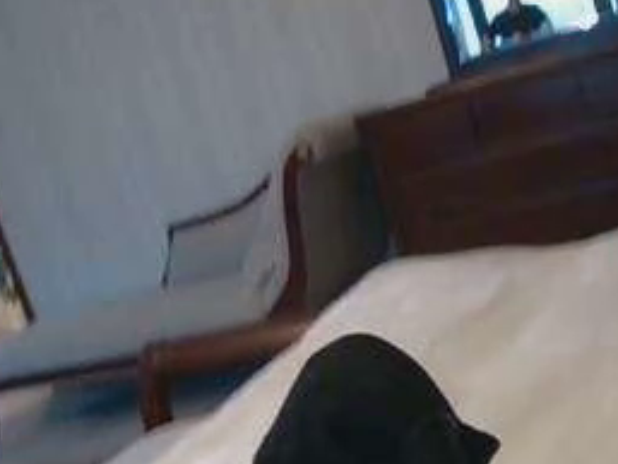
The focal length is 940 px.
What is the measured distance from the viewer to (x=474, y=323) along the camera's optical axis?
3.713 feet

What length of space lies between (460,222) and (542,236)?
0.28 m

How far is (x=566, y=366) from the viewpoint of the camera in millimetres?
888

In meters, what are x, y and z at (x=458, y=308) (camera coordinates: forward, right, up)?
(1.220, 0.197, -0.102)

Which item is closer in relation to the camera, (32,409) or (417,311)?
(417,311)

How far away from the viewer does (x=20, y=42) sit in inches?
168.82

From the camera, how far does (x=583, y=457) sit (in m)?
0.69

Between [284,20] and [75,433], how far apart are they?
180.0 cm

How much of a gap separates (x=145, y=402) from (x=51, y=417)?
242.2 centimetres

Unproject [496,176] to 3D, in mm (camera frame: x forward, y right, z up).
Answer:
(3011, 609, 176)

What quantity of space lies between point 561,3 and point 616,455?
282.7 centimetres

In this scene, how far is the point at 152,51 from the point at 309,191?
125.1cm

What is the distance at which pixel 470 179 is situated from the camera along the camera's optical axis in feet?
10.01

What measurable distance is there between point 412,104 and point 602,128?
61.6 cm

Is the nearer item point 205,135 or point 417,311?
point 417,311

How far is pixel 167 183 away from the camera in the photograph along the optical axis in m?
4.15

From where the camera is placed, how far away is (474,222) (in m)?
3.08

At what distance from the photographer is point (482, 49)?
3400 millimetres

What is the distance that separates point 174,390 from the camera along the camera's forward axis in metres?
1.90

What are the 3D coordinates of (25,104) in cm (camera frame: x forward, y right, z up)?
(436.8, -123.6, 55.6)
